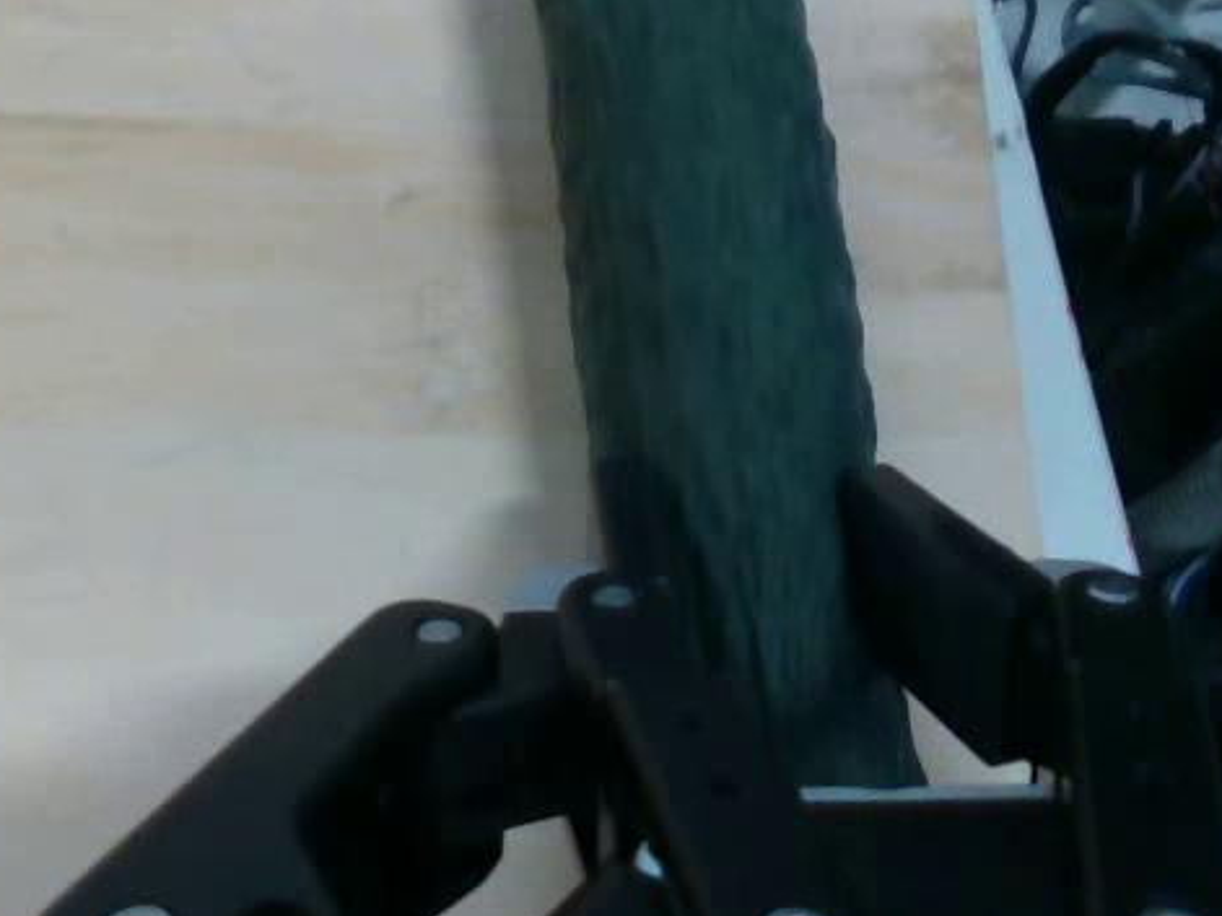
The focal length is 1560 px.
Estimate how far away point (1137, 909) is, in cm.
9.7
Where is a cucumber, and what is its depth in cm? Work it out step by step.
Location: (725, 387)
Edges: (571, 286), (845, 246)
Apparent size = sqrt((845 - 571)^2 + (286 - 246)^2) = 277 px
Actual size: about 3.5 cm
Depth = focal length * actual size / apparent size = 1560 * 3.5 / 277 = 19.7 cm
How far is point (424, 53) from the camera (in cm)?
24.5
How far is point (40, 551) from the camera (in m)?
0.206
